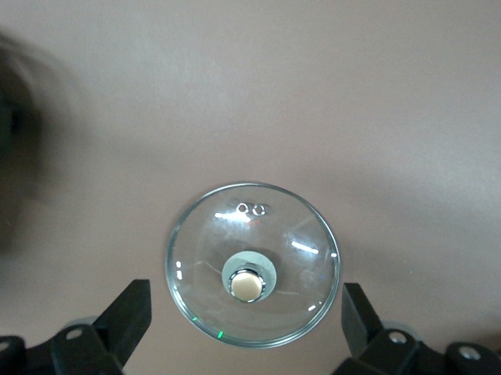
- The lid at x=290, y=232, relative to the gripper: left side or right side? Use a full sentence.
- To reach the lid at x=290, y=232, the hand has to go right.
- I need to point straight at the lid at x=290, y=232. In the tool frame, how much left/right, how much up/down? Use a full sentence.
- The alignment correction needed for the lid at x=290, y=232 in the end effector's frame is 41mm right and 38mm down.
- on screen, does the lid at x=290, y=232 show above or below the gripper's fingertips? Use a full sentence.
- In the 2D image, the lid at x=290, y=232 is above the gripper's fingertips.
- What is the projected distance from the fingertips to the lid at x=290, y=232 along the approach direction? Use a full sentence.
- Measured along the approach axis, the fingertips are short of the lid at x=290, y=232 by 278mm.
